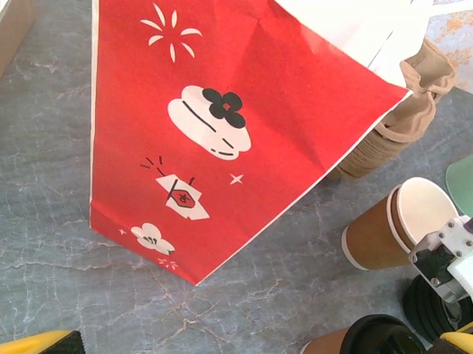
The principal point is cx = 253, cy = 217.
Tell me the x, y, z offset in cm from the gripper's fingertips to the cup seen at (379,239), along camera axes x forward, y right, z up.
[27.3, 12.9, 1.2]
